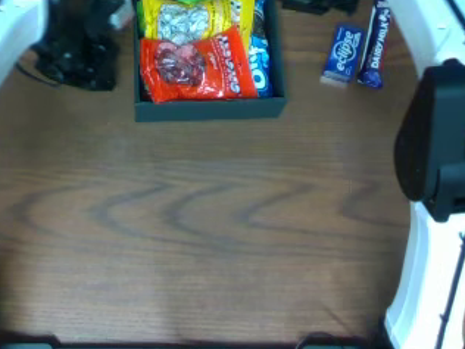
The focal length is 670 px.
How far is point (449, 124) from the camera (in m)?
0.513
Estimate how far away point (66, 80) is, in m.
0.835
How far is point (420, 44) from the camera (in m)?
0.577
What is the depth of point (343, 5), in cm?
82.3
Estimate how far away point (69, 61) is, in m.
0.799
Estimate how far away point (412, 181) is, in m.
0.565
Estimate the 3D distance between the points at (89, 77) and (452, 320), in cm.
46.6
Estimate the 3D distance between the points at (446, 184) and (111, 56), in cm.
41.6
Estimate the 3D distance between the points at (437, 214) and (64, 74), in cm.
45.9
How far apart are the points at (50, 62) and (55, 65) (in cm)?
0.8
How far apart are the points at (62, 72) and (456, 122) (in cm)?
46.7
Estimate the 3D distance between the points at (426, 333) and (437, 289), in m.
0.061
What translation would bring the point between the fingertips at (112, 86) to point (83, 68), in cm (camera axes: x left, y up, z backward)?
3.0, 1.9, 9.7
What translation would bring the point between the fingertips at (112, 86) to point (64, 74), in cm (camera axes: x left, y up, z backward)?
5.4, 1.2, 8.7
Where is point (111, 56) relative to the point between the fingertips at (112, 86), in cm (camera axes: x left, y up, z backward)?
-0.5, 3.3, 10.2
